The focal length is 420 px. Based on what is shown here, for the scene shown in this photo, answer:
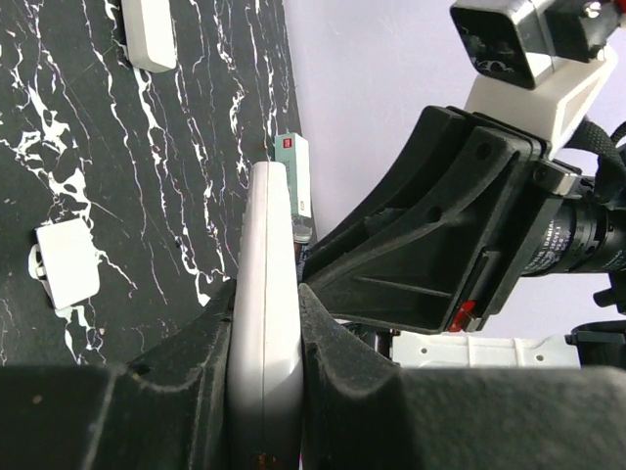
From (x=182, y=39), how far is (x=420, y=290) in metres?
0.315

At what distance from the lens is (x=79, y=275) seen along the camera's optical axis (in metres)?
0.248

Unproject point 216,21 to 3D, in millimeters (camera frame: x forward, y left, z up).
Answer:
(442, 103, 227)

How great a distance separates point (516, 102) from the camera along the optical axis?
0.199m

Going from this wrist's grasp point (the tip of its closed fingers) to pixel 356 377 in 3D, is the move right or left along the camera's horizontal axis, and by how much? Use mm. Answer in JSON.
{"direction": "right", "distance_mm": 24}

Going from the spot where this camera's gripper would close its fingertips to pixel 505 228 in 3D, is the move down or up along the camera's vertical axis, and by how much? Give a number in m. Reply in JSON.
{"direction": "up", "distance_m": 0.022}

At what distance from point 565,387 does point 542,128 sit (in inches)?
7.18

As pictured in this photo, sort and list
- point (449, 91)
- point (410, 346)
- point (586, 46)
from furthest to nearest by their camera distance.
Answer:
point (449, 91), point (410, 346), point (586, 46)

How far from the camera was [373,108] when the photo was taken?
2.405ft

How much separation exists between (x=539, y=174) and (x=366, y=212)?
7.5cm

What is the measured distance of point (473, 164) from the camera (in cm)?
18.5

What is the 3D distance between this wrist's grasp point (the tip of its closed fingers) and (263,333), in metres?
0.056

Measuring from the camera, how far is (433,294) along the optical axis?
0.209 meters

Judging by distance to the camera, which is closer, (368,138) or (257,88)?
(257,88)

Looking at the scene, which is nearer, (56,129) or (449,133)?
(449,133)

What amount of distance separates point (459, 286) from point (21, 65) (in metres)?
0.259

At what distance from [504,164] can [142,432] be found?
0.567 feet

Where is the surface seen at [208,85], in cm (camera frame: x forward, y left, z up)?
(42.0, 10.5, 15.0)

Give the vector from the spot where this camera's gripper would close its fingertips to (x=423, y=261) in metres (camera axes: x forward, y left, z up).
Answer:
(0.057, -0.068, 0.006)

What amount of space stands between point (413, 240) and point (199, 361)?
13.5cm

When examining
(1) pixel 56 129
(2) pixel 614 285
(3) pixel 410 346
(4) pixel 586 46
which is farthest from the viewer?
(3) pixel 410 346

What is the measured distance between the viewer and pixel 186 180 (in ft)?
1.219

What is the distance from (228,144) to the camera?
17.89 inches

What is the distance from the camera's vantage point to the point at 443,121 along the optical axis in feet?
0.670

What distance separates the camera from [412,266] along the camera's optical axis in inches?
8.12

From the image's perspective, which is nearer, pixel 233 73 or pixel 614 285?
pixel 614 285

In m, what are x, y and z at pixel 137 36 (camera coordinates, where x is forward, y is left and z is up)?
(0.297, 0.128, 0.144)
